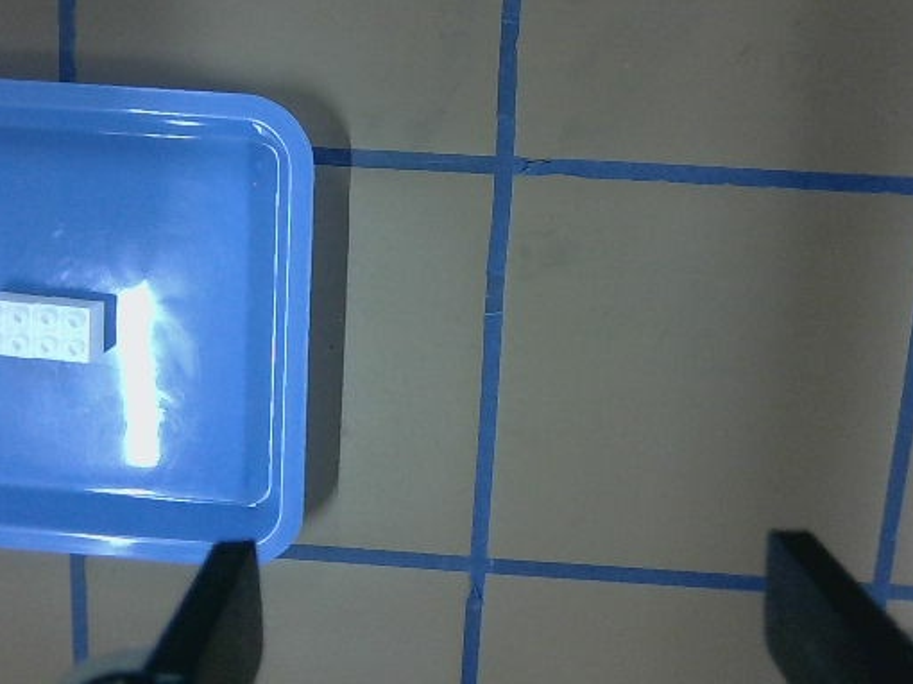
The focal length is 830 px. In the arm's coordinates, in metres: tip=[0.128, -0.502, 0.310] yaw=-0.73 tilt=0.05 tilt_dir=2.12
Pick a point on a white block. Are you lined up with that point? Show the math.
White block: at (18, 324)
Spot straight below the gripper: (495, 301)
Gap right in the image ≈ -0.267 m
Gap up in the image ≈ -0.006 m
Image right, in the arm's axes = (cos(yaw), sin(yaw)) = (cos(-0.73), sin(-0.73)) = (0.745, -0.667)
Image up, in the arm's axes = (-sin(yaw), cos(yaw)) = (0.667, 0.745)
Move = gap right · image right + gap up · image up = -0.267 · (0.745, -0.667) + (-0.006) · (0.667, 0.745) = (-0.203, 0.174) m
Goal = tip + move = (0.128, -0.502) + (-0.203, 0.174) = (-0.075, -0.328) m
Length of the move = √((-0.203)² + 0.174²) = 0.267 m
Lined up (within 0.02 m)? 0.267 ≥ 0.02, so no
